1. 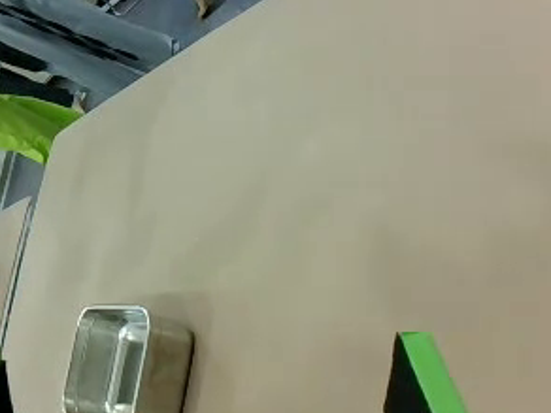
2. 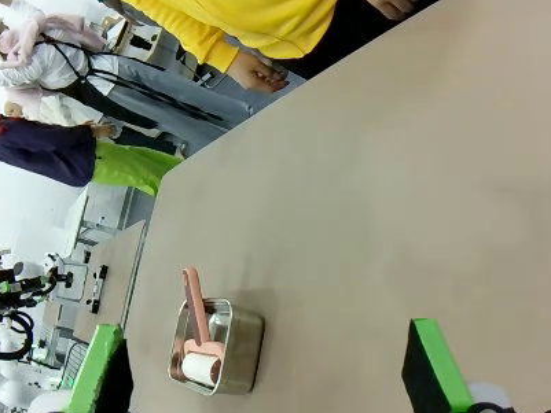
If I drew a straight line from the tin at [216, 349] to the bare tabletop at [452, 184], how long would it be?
37.5 cm
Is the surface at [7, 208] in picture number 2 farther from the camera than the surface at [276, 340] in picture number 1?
Yes
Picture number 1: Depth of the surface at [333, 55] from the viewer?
59.7 cm
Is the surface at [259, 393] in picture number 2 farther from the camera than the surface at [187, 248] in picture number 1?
No
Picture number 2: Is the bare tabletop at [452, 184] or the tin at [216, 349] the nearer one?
The bare tabletop
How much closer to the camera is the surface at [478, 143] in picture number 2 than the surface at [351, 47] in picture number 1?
15.3 cm
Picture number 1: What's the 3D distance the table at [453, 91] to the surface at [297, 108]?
18.5 cm
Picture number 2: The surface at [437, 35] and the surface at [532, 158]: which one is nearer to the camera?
The surface at [532, 158]
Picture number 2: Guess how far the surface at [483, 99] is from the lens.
43.9 cm
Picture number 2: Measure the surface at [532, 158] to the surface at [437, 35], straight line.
21.7 cm
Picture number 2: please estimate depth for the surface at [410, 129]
51.9 cm
